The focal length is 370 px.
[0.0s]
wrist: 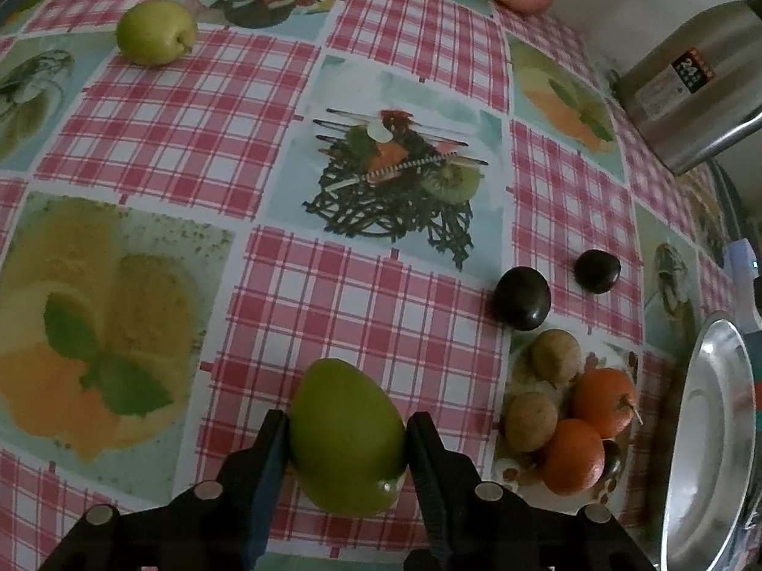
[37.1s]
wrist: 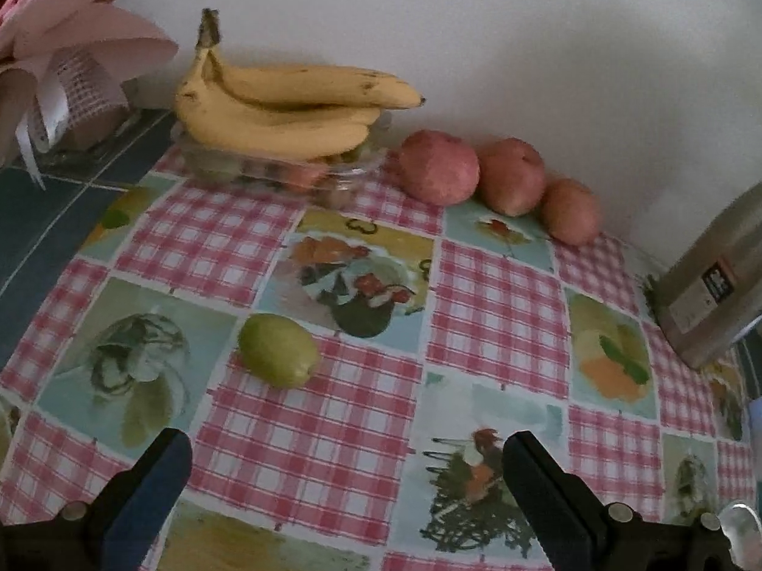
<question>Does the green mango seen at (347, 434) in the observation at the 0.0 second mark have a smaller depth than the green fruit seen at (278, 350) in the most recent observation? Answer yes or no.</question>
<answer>yes</answer>
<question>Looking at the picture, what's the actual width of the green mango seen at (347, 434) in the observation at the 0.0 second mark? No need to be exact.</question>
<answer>0.04 m</answer>
